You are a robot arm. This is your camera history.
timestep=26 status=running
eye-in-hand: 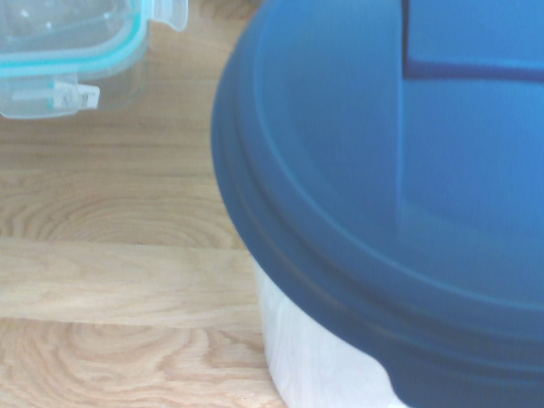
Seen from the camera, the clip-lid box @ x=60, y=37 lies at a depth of 0.347 m.
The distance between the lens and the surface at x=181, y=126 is 0.382 m.
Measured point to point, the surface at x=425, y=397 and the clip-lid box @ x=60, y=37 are 0.319 m apart.
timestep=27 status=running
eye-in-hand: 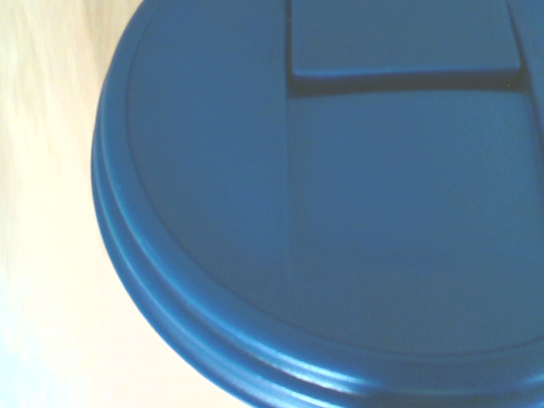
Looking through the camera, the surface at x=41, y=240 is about 0.347 m away.
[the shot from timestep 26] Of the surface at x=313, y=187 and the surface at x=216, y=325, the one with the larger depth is the surface at x=216, y=325.
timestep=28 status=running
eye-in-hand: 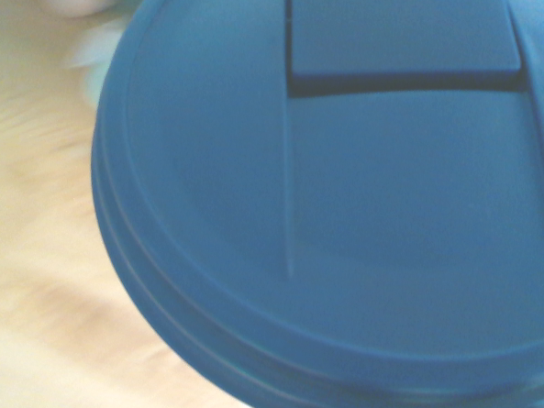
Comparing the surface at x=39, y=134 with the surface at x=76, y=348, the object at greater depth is the surface at x=39, y=134.
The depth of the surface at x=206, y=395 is 0.430 m.
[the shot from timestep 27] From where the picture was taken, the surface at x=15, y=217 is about 0.338 m away.
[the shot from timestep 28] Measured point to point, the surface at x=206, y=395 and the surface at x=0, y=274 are 0.190 m apart.
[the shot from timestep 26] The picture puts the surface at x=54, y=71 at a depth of 0.327 m.
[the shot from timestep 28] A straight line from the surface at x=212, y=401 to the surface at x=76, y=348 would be 0.111 m long.
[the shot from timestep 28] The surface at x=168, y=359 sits 0.437 m from the camera.
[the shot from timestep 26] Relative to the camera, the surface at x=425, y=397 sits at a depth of 0.112 m.
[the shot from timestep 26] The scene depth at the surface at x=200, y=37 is 0.420 m.
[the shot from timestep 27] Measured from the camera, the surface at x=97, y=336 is 0.382 m away.
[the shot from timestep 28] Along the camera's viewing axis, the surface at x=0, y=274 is 0.447 m out.
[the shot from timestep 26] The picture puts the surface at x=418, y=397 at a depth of 0.112 m.
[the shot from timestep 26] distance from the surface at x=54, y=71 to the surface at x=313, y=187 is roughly 0.263 m
